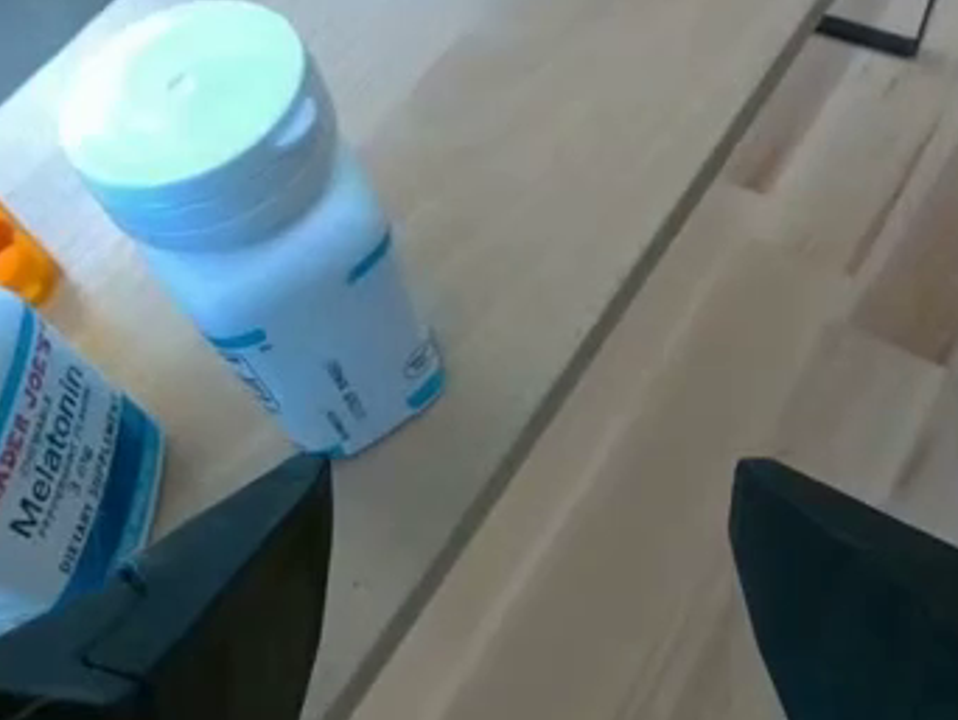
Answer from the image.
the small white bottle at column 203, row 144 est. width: 3.6cm
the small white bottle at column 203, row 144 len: 8.8cm
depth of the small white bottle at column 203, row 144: 12.8cm
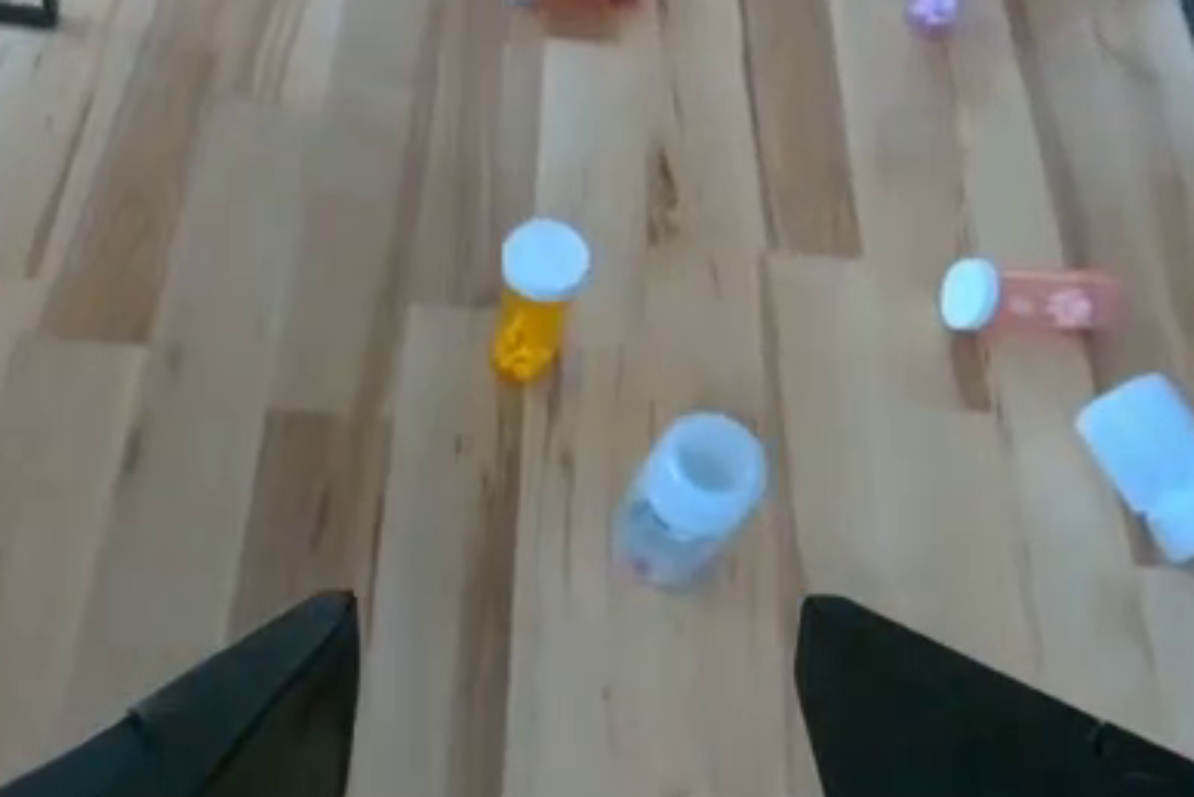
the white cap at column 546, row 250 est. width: 2.6cm
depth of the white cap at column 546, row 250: 30.6cm
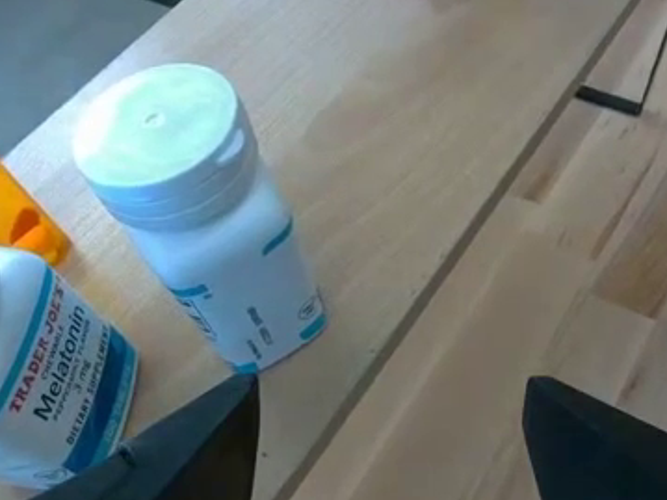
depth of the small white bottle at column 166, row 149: 12.9cm
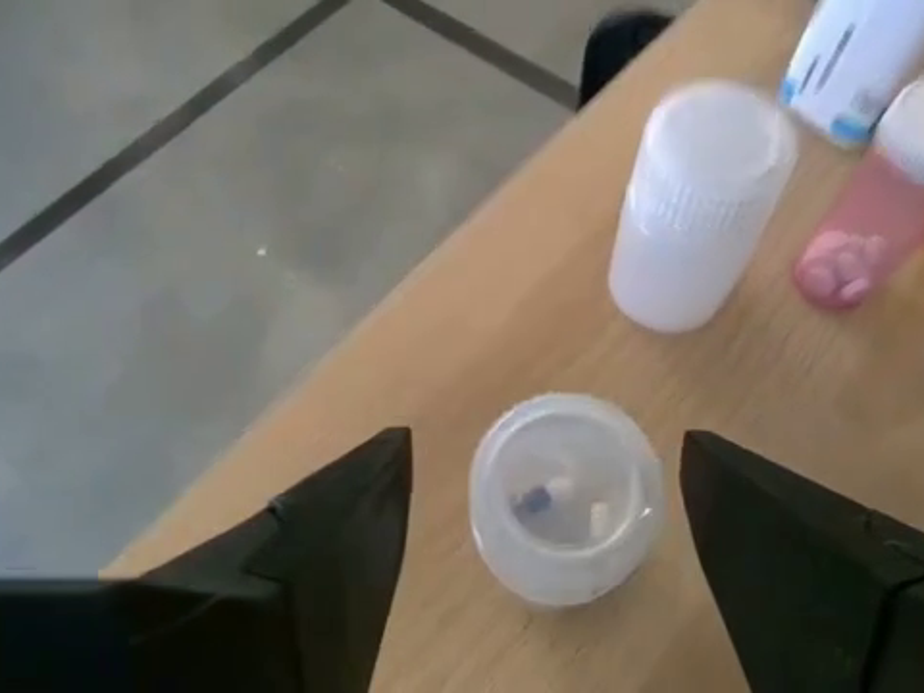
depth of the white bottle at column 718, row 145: 13.0cm
